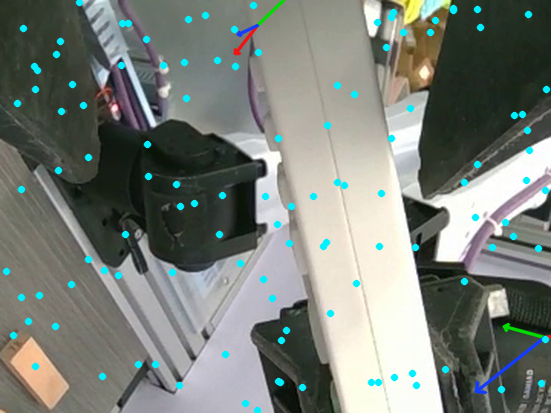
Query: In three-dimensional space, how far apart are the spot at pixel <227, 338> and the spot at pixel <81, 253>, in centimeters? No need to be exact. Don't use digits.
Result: twenty-seven centimetres
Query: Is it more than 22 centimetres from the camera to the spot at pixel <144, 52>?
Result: yes
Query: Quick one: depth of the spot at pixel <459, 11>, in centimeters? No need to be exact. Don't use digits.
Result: thirteen centimetres
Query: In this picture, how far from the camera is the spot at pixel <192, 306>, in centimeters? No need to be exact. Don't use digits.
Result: seventy-one centimetres
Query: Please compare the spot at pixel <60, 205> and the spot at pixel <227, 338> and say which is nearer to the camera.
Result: the spot at pixel <60, 205>
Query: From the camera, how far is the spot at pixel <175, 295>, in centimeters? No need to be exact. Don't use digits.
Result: sixty-seven centimetres
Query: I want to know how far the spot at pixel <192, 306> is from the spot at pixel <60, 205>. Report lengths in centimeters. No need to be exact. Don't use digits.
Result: twenty-five centimetres
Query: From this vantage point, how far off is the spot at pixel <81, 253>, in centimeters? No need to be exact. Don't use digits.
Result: fifty-three centimetres
